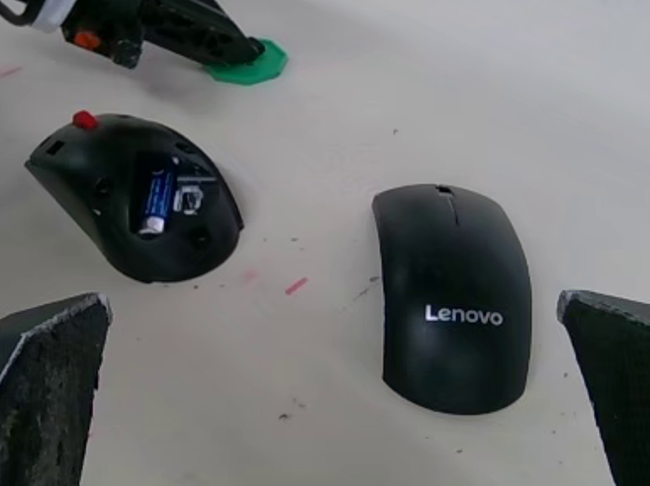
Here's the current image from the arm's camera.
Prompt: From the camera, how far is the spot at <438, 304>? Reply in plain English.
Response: The camera is separated from the spot at <438, 304> by 9.2 in.

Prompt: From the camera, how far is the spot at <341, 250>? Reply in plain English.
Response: The camera is separated from the spot at <341, 250> by 11.2 in.

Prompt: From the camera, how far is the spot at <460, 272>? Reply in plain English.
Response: The camera is separated from the spot at <460, 272> by 9.5 in.

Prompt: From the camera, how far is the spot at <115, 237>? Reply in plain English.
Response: The camera is separated from the spot at <115, 237> by 9.9 in.

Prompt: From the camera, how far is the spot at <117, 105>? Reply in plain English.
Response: The camera is separated from the spot at <117, 105> by 13.8 in.

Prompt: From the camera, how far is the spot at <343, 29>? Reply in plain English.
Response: The camera is separated from the spot at <343, 29> by 16.8 in.

